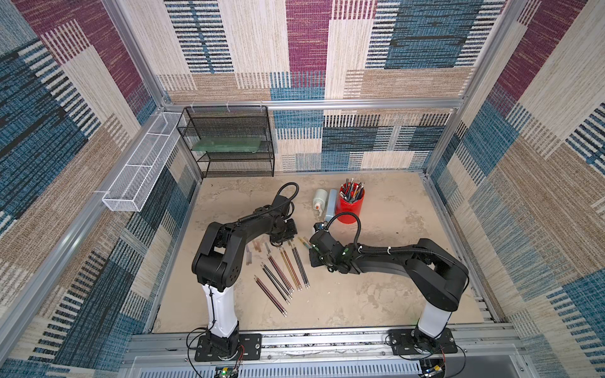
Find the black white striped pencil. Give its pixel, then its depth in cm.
(266, 272), 90.1 cm
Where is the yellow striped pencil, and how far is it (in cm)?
(281, 252), 95.6 cm
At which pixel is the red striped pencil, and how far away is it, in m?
(262, 284), 0.872 m
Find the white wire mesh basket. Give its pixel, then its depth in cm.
(131, 191), 71.3 cm
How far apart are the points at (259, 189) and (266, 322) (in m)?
0.60
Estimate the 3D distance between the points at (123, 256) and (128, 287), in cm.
10.5
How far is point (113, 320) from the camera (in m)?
0.71
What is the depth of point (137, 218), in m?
0.81
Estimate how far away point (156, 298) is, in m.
0.90
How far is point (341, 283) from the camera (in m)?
0.88
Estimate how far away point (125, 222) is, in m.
0.76
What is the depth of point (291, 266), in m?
0.91
